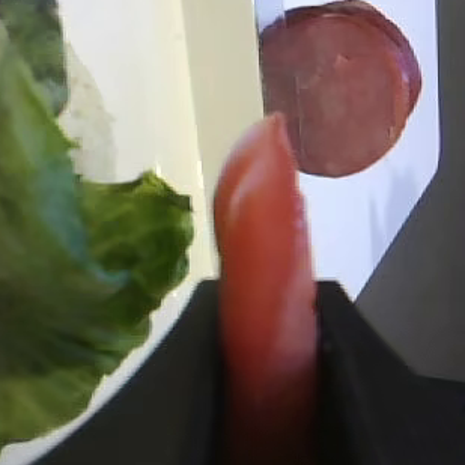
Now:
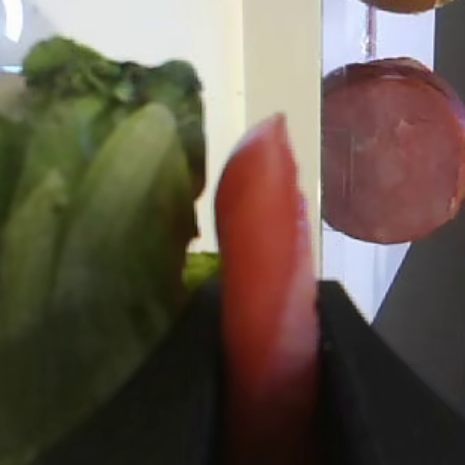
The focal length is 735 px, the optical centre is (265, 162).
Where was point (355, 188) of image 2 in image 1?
[304, 126]
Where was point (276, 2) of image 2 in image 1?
out of view
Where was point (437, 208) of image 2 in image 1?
[378, 138]
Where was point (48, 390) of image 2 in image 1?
out of view
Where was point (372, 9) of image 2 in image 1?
out of view
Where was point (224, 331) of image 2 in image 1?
on the gripper
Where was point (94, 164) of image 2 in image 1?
out of view
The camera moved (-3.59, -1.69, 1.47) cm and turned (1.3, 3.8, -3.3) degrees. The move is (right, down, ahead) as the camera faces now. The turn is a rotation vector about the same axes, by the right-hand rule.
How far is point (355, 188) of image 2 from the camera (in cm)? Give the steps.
Match in image 1: (304, 126)
Lens distortion: small
Corrected for the turn = (304, 126) rotated by (-1.3, -3.8, 3.3) degrees = (257, 144)
Shift in x = 257 − 355 = -98 px
Pixels from centre = 257 − 265 = -8 px
Depth = (focal length × move right − pixels from centre × move ahead) / shift = (735 × (-3.59) − (-8) × 1.47) / (-98) = (-2638.65 − (-11.76)) / (-98) = -2626.89 / (-98) = 26.8 cm
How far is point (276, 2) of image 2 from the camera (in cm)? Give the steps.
Match in image 1: out of view, so can't triangulate
Depth ≈ 23.6 cm
